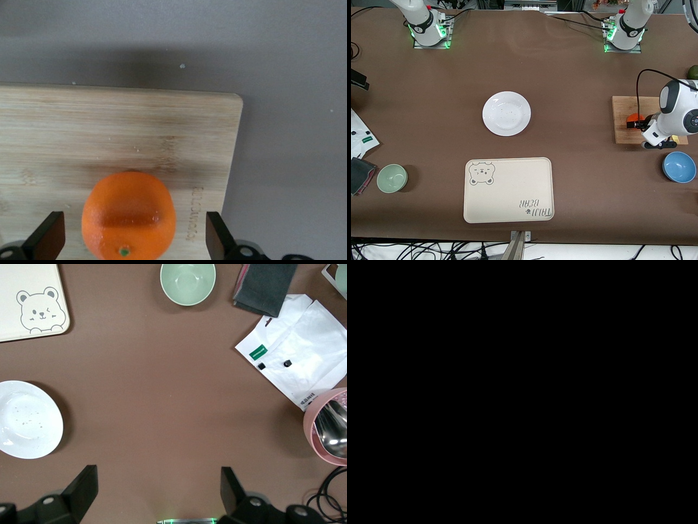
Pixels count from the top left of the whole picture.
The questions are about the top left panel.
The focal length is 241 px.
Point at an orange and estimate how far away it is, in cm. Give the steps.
Location: (129, 217)
Endpoints: (81, 220), (176, 220)
Size in pixels = 176 - 81 = 95 px
Physical size ≈ 7.1 cm
Distance = focal length * physical size / size in pixels = 241 * 7.1 / 95 = 18.0 cm
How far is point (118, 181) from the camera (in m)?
0.187
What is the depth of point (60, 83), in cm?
19.4
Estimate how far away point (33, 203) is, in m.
0.225
